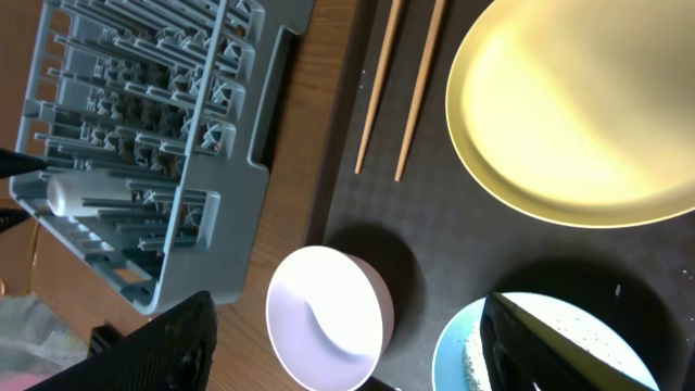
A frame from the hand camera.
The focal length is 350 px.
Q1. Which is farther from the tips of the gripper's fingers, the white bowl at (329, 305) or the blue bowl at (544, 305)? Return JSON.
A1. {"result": "white bowl"}

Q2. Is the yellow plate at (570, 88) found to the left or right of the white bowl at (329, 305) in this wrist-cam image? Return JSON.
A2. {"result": "right"}

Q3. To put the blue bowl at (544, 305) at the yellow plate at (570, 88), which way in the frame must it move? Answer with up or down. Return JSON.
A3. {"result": "up"}

